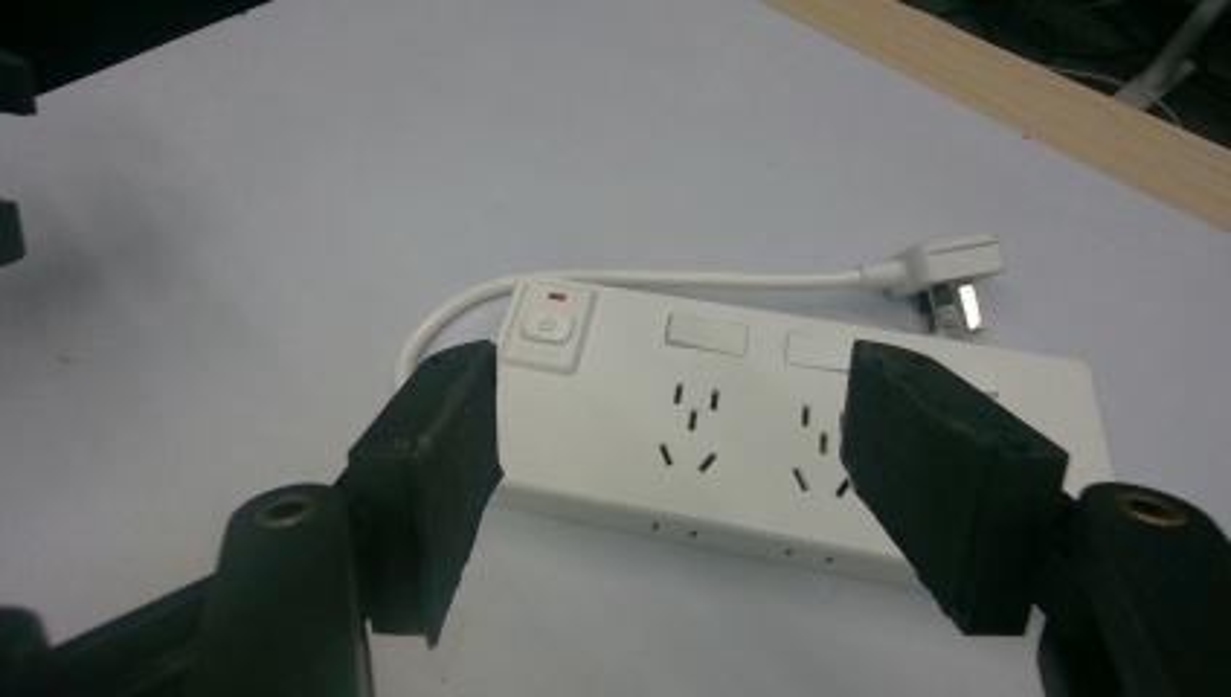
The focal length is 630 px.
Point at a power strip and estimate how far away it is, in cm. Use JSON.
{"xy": [672, 396], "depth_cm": 22.2}
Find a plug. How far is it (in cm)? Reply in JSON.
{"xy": [933, 271], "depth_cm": 23.9}
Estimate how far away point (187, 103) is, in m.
0.36
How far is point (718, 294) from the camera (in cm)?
27.3
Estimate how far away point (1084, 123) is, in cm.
35.2
